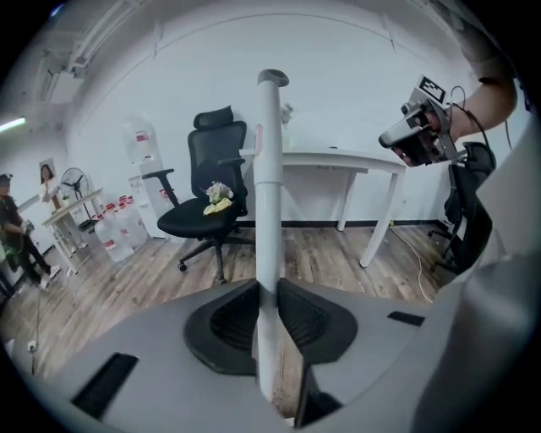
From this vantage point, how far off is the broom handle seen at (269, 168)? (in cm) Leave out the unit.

10.0

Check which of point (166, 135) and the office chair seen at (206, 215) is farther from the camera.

point (166, 135)

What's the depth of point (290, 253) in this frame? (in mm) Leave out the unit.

1035

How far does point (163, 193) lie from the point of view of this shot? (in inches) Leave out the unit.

40.8

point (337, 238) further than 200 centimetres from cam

no

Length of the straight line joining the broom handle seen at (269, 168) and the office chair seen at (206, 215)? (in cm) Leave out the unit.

69.3

